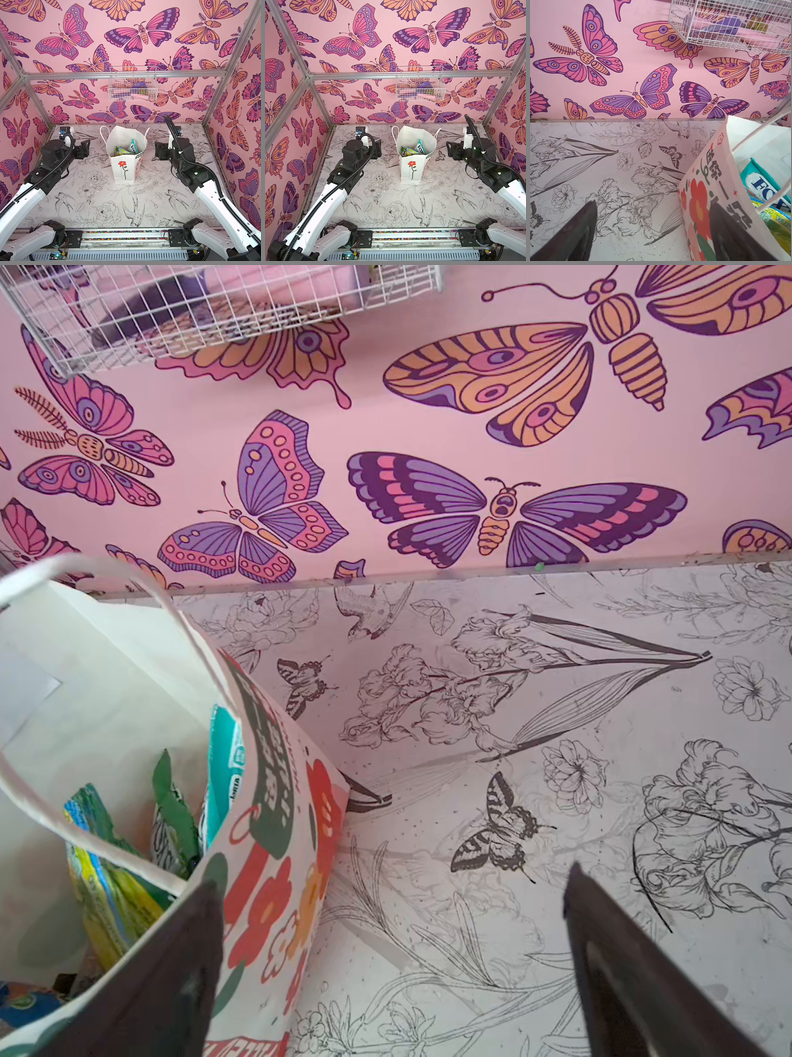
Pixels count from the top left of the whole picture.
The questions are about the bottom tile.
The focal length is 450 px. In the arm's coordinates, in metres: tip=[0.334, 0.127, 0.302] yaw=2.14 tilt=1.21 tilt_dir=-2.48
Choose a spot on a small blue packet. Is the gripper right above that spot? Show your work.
Small blue packet: at (9, 1002)
Where the gripper would land: (485, 1025)
Gap right in the image ≈ -0.226 m
Gap up in the image ≈ 0.003 m
Image right, in the arm's axes = (cos(yaw), sin(yaw)) = (cos(2.14), sin(2.14)) = (-0.539, 0.842)
Image up, in the arm's axes = (-sin(yaw), cos(yaw)) = (-0.842, -0.539)
Move = gap right × image right + gap up × image up = -0.226 × (-0.539, 0.842) + 0.003 × (-0.842, -0.539) = (0.119, -0.192) m
Target = tip + move = (0.334, 0.127) + (0.119, -0.192) = (0.453, -0.065) m
Length of the move = √(0.119² + (-0.192)²) = 0.226 m
Lined up (within 0.02 m)? 0.226 ≥ 0.02, so no
